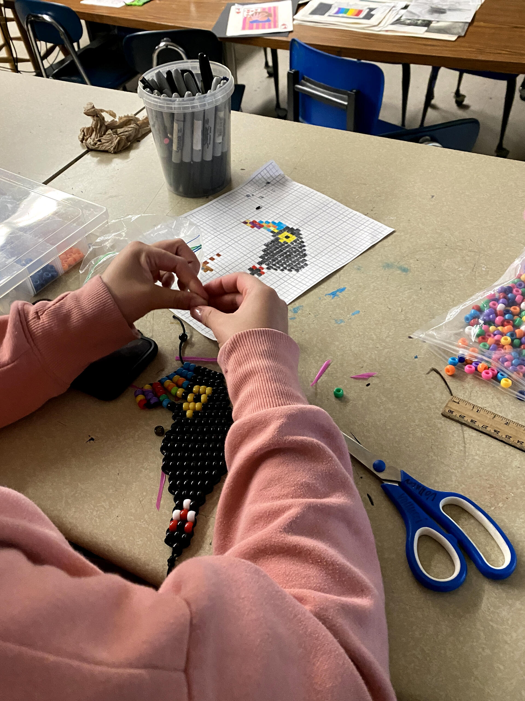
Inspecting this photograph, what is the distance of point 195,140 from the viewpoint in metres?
0.86

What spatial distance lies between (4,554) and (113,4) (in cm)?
221

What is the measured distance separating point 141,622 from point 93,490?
0.29 m

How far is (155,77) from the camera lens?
0.87 metres

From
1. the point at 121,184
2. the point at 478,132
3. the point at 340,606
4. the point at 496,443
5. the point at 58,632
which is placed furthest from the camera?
the point at 478,132

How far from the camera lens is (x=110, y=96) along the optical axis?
1217mm

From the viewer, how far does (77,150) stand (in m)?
1.06

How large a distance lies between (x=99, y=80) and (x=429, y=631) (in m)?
2.24

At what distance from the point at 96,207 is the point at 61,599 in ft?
2.30

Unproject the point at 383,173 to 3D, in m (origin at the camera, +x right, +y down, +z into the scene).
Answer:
(0.23, -0.33, 0.94)

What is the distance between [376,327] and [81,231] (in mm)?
492

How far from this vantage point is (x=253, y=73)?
9.50 feet

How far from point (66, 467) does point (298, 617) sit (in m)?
0.33

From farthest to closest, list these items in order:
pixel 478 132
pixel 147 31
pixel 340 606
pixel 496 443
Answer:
pixel 147 31 → pixel 478 132 → pixel 496 443 → pixel 340 606

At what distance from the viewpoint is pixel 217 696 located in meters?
0.30

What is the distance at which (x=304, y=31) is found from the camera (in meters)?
1.65

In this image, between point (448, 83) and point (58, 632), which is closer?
point (58, 632)

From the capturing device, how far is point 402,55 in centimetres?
150

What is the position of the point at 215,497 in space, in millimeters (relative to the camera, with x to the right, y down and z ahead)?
(-49, 154, 527)

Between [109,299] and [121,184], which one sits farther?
[121,184]

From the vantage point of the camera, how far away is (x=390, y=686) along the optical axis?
38cm

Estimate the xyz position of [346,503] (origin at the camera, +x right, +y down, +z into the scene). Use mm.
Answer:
(76, 138, 457)

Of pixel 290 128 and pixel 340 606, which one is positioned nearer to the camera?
pixel 340 606
